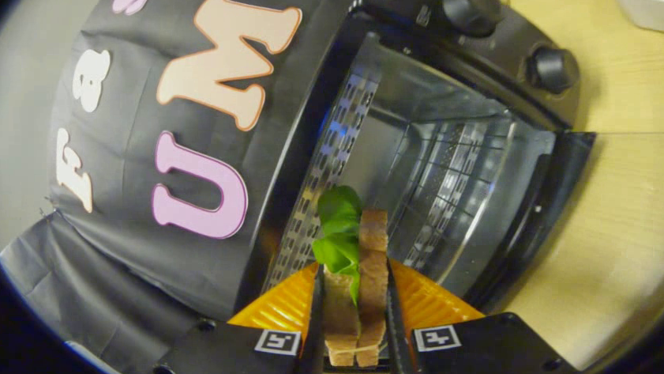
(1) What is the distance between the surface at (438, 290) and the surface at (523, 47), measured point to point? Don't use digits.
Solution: one hundred sixty-five millimetres
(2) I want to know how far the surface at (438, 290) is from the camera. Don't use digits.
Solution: one hundred millimetres
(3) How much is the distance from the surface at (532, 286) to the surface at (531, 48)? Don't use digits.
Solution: one hundred ninety-six millimetres
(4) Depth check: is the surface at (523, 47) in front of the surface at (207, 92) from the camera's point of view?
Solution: yep
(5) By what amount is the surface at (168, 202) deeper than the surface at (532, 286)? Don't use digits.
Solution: four hundred ninety-five millimetres
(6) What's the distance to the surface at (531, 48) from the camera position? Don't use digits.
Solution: one hundred three millimetres
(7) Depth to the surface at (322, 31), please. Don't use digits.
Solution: five hundred forty-seven millimetres
